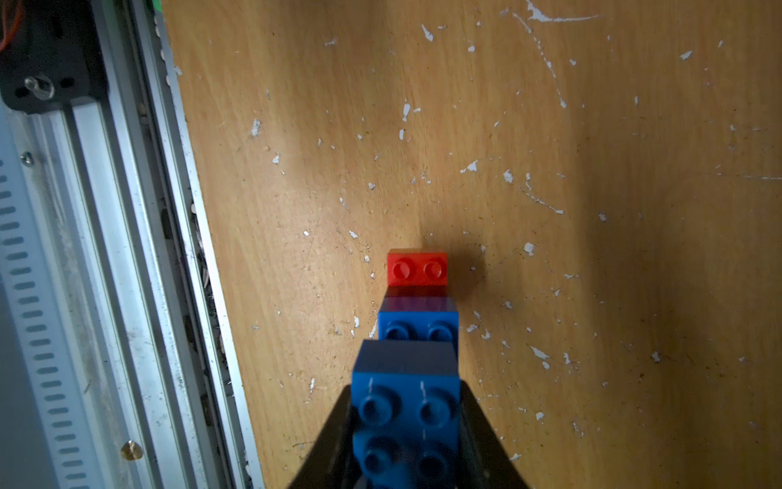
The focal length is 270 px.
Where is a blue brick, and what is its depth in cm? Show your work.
Location: (405, 386)
Edges: (358, 414), (457, 414)
Span in the image = 457 - 358 = 99 px
True span ≈ 2.7 cm
Distance = focal length · true span / span in the image = 270 · 2.7 / 99 = 7.4 cm
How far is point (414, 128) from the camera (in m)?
0.191
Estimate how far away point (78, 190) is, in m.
0.212
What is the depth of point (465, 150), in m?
0.191
